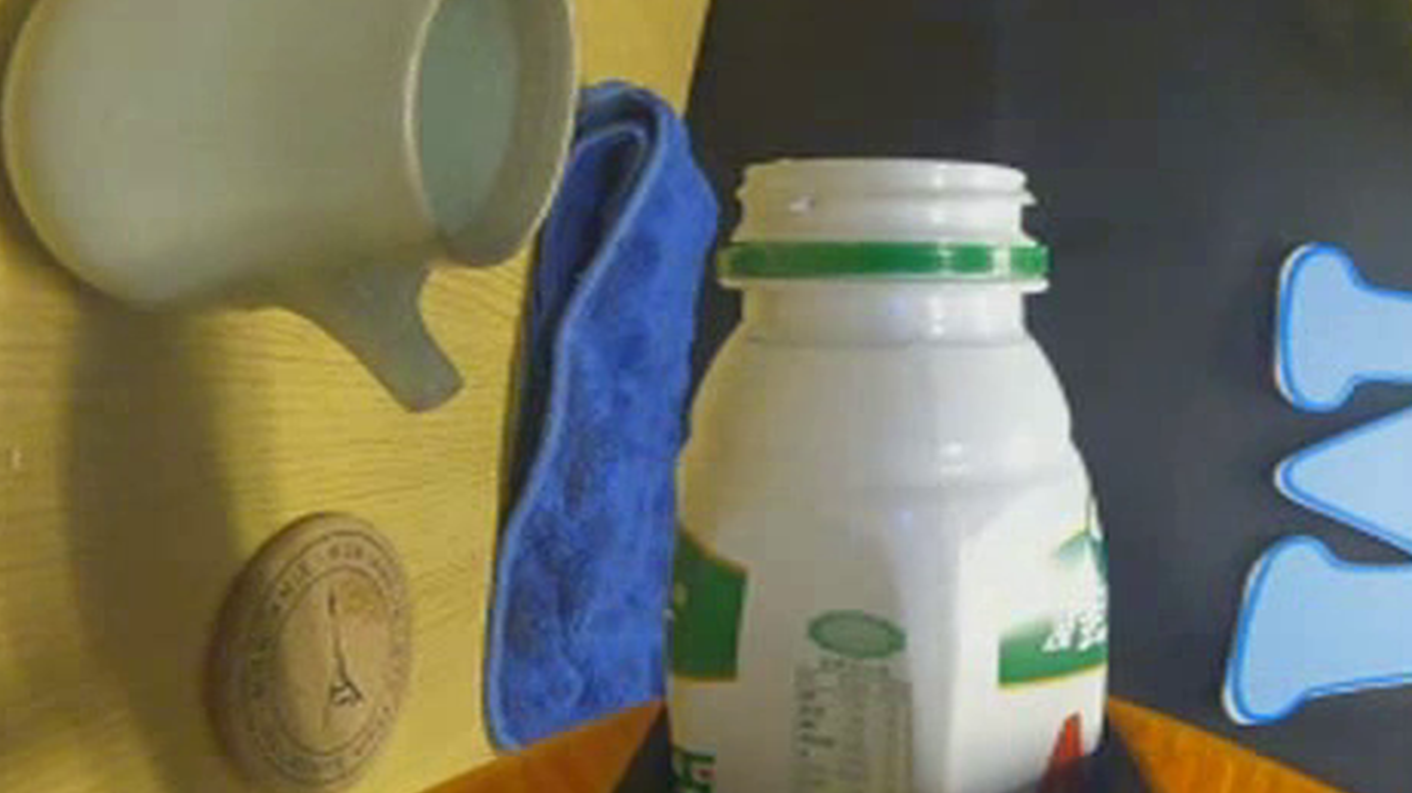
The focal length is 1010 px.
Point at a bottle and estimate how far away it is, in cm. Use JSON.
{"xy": [889, 620], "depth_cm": 10.5}
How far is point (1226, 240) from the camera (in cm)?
56.1
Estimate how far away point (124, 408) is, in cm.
14.9
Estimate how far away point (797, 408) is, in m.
0.109
